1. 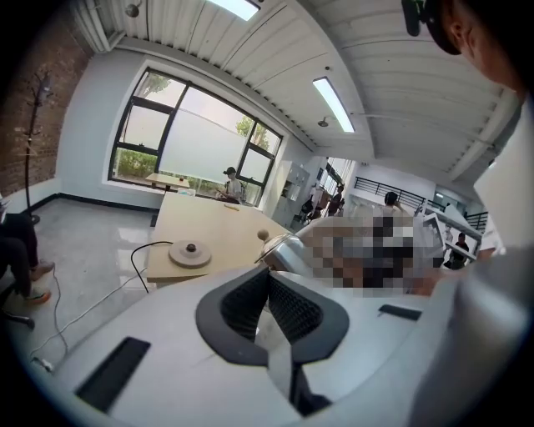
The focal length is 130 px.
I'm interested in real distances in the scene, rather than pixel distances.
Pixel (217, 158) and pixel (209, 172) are 0.35 meters apart.
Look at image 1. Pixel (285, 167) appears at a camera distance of 3.04 meters.
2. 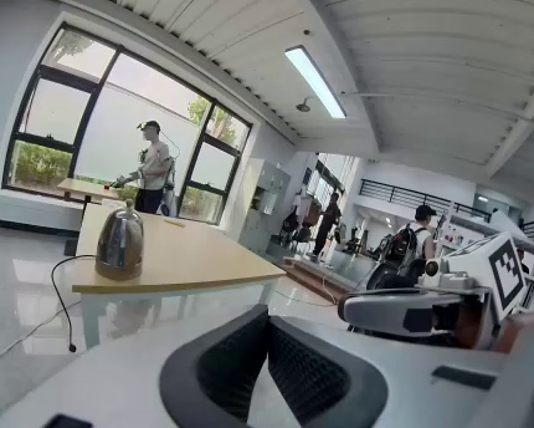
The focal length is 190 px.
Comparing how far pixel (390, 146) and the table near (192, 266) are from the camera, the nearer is the table near (192, 266).
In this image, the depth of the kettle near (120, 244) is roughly 0.46 meters.
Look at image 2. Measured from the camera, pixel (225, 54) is 2.11 meters away.
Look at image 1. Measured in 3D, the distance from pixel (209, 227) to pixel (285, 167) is 2.77 meters.
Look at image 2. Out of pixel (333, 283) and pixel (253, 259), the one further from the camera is pixel (333, 283).
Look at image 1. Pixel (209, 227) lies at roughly 0.69 meters from the camera.
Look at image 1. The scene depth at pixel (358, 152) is 2.73 meters.
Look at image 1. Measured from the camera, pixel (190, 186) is 2.44 meters away.
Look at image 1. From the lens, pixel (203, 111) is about 1.96 meters away.
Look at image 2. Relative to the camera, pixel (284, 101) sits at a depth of 2.99 meters.
